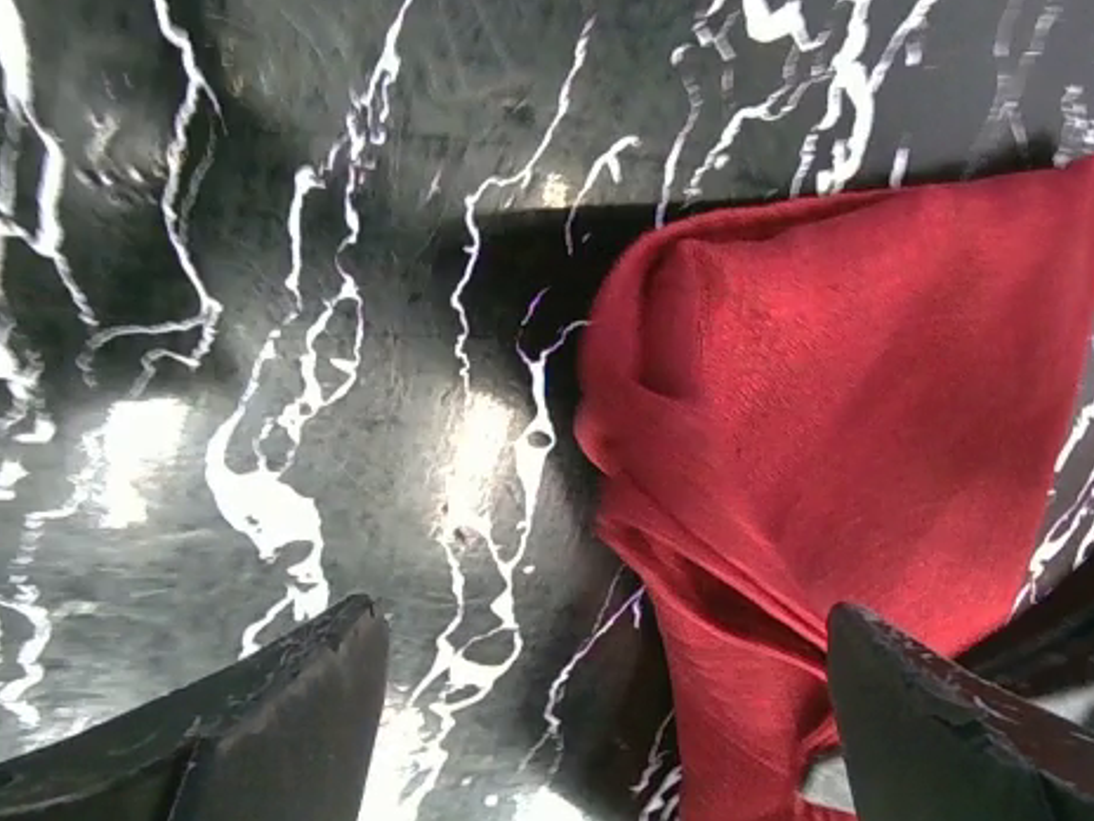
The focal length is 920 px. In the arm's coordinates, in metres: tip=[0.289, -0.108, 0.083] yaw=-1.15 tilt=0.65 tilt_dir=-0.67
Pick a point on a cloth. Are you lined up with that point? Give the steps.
Cloth: pixel (833, 383)
Going straight down, the gripper lands at: (422, 429)
Offset right in the image ≈ 0.117 m
Offset up in the image ≈ -0.015 m (measured in the arm's xy plane; from this camera angle, the point appears above the landing spot)
Image right, in the arm's axes = (cos(yaw), sin(yaw)) = (cos(-1.15), sin(-1.15)) = (0.408, -0.913)
Image up, in the arm's axes = (-sin(yaw), cos(yaw)) = (0.913, 0.408)
Move = offset right · image right + offset up · image up = 0.117 · (0.408, -0.913) + (-0.015) · (0.913, 0.408) = (0.034, -0.113) m
Goal = tip + move = (0.289, -0.108) + (0.034, -0.113) = (0.323, -0.221) m
Distance to move = √(0.034² + (-0.113)²) = 0.118 m
Lined up (within 0.02 m)? 0.118 ≥ 0.02, so no
